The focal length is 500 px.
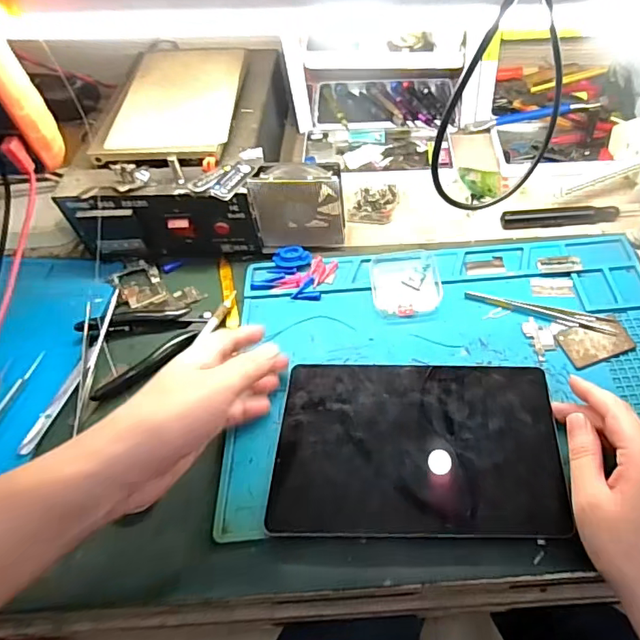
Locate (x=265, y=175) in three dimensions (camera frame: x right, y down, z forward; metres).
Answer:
(-0.046, -0.131, 0.455)

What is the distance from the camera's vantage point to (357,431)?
1.244 feet

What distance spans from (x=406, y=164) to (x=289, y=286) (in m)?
0.217

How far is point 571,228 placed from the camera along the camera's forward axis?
481 millimetres

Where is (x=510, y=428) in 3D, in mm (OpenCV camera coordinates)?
(143, 81, 362)

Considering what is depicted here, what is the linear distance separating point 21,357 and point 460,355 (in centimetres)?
37.0

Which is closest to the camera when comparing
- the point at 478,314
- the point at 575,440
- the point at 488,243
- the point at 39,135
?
the point at 575,440

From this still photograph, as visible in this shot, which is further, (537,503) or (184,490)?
(184,490)

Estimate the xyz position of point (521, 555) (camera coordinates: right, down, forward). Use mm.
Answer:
(135, 155, 327)

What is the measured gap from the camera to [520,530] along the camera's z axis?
33.2 centimetres

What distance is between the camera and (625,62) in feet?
1.789

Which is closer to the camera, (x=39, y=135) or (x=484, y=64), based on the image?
(x=39, y=135)

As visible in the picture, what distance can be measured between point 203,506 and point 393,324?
20.0 cm

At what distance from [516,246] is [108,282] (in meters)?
0.393

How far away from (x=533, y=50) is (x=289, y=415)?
1.883ft

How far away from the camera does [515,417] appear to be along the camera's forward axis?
366 mm

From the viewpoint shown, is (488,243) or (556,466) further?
(488,243)

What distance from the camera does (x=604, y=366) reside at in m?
0.388

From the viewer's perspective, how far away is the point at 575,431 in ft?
1.077

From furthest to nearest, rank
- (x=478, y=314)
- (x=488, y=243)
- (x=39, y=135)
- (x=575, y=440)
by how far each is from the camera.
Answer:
(x=488, y=243), (x=478, y=314), (x=39, y=135), (x=575, y=440)

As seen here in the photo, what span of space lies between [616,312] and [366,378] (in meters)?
0.233

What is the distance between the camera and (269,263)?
1.651ft

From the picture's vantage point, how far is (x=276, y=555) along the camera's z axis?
0.351 meters
